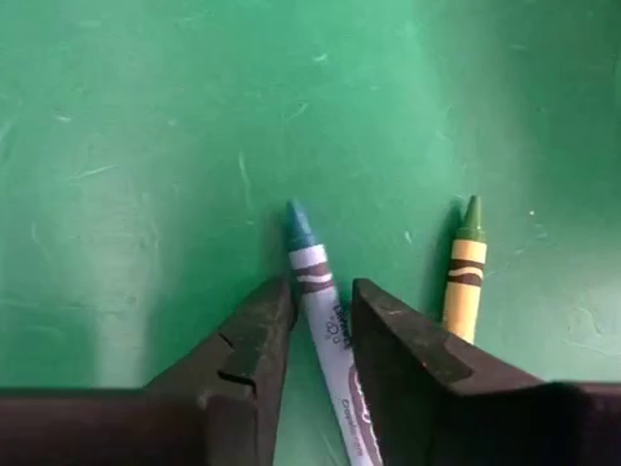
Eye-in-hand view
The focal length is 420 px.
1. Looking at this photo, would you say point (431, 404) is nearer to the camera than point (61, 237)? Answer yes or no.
yes
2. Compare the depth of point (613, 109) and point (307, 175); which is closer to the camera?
point (307, 175)
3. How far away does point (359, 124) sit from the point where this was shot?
0.110 meters
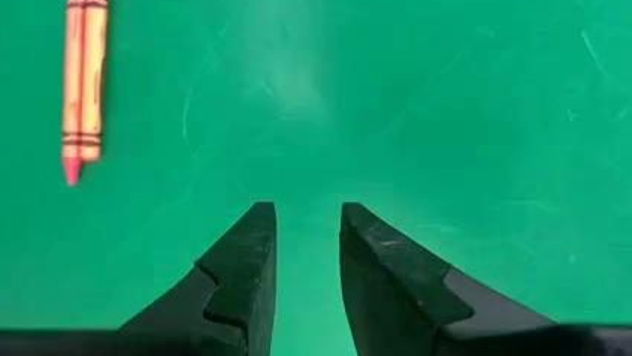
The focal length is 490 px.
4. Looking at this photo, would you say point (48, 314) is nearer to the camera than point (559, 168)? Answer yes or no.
no
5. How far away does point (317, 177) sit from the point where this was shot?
0.203 meters
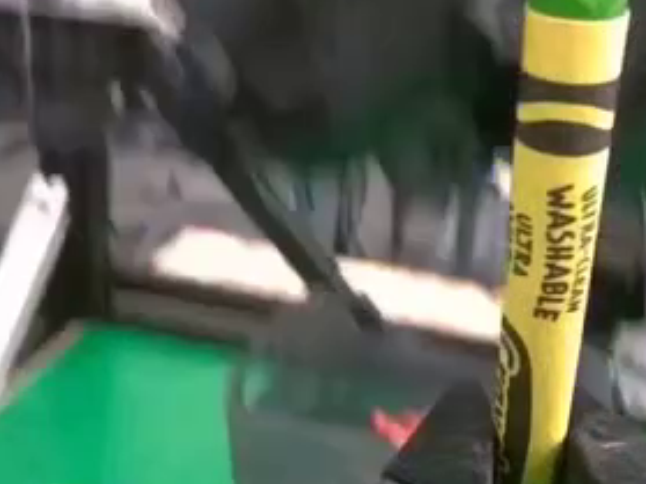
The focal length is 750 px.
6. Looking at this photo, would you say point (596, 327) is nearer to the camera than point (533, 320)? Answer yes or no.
no
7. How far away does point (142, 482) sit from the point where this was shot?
0.428 meters
